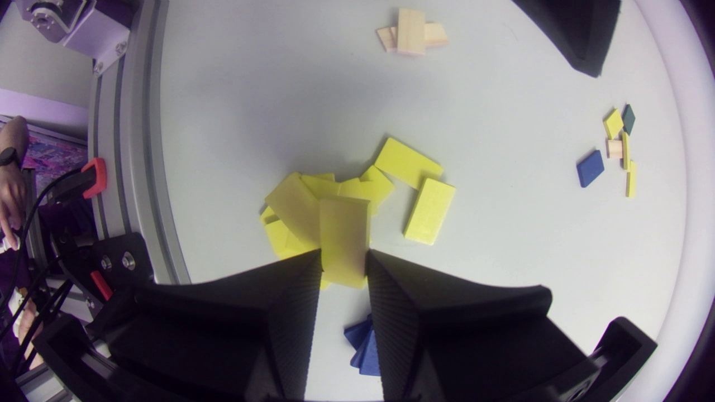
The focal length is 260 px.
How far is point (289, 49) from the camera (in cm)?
16.6
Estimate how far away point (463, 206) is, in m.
0.16
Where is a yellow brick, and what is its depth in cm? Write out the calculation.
Position in the image: (341, 229)
Edges: (320, 242), (368, 242)
Size in pixels = 368 - 320 = 48 px
Real size ~ 2.4 cm
Depth = focal length * real size / size in pixels = 260 * 2.4 / 48 = 13.0 cm
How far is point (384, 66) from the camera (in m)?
0.16
